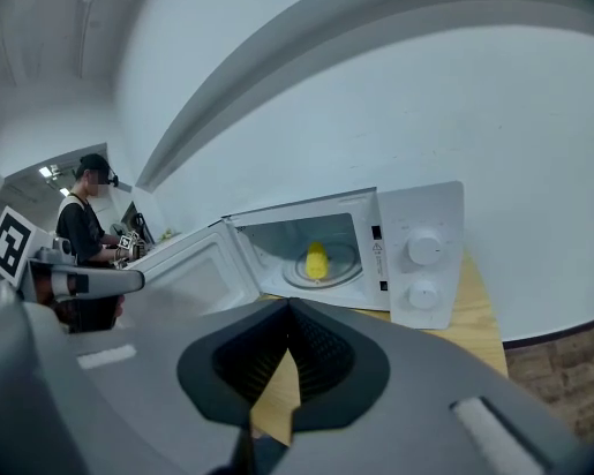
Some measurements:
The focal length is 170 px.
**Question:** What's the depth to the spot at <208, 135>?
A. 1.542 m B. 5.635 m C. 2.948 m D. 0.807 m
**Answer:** D

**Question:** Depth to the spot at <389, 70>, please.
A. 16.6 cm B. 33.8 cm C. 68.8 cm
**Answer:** B

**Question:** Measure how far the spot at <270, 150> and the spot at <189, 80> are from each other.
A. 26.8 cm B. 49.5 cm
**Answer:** B

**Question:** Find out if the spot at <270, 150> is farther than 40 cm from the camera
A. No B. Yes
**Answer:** B

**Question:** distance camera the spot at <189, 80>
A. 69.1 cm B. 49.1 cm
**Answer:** B

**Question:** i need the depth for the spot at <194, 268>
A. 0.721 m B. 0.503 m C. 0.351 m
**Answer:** C

